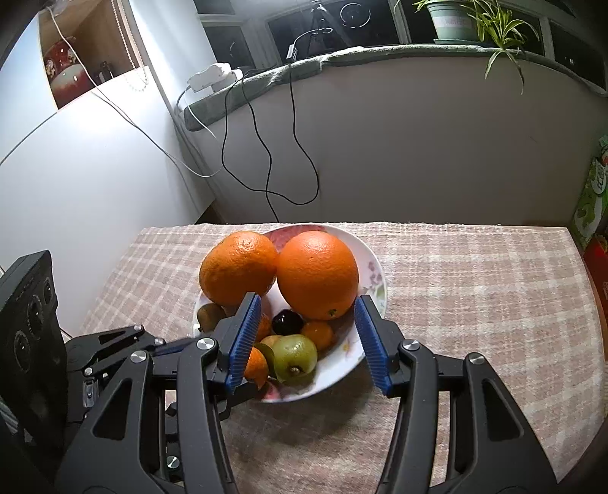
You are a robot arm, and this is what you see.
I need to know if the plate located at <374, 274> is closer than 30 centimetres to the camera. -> yes
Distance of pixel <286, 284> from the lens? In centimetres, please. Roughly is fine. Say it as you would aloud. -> seventeen centimetres
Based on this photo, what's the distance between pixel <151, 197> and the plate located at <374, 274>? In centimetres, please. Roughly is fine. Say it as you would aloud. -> fifty-nine centimetres
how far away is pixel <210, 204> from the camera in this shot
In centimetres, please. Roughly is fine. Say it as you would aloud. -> seventy-three centimetres
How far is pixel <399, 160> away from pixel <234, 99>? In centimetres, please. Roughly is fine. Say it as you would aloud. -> forty centimetres
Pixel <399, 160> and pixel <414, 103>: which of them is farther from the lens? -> pixel <399, 160>
